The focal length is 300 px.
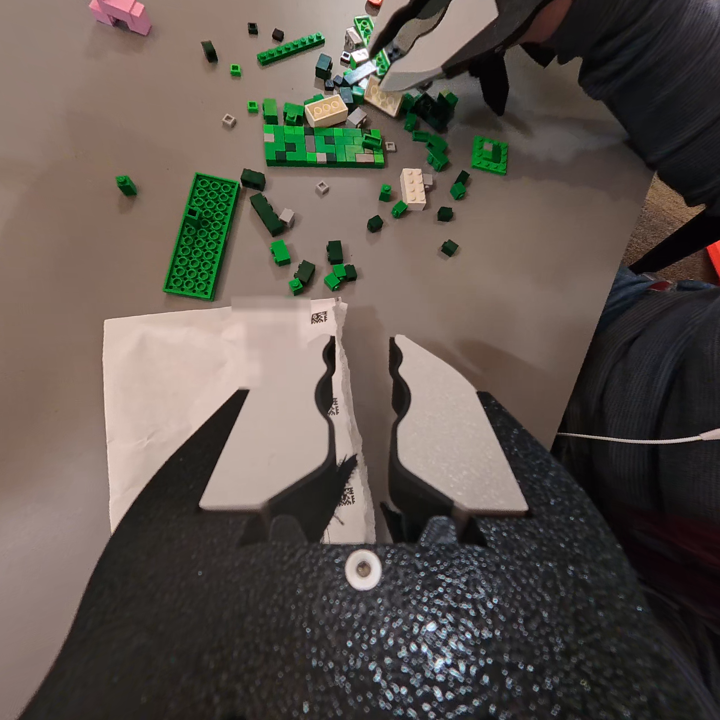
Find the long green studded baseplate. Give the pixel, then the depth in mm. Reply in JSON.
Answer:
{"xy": [202, 233], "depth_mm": 222}

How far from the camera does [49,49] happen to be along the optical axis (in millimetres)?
233

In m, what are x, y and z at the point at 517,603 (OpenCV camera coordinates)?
(0.024, 0.037, 0.046)

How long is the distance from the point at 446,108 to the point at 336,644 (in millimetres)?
364

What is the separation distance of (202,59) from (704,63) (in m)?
0.398

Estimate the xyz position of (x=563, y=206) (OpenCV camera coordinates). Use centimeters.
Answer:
(18.9, -14.3, 28.1)

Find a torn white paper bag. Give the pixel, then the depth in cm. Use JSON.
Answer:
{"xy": [175, 381], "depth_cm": 18.7}

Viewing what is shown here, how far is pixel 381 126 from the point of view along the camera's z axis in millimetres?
267

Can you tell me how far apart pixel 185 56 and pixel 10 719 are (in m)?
0.456

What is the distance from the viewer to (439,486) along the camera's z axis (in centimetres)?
6.7

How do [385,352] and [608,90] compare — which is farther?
[608,90]

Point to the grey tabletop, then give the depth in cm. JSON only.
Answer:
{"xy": [78, 117], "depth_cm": 22.7}

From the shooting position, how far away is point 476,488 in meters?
0.066

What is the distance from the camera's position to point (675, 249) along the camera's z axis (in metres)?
0.478

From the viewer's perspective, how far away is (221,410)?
3.42 inches

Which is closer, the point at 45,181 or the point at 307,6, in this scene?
the point at 45,181

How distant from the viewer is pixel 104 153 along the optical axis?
226 mm

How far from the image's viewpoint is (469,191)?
269 mm

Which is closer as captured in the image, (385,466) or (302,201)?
(385,466)

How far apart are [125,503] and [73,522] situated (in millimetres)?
49
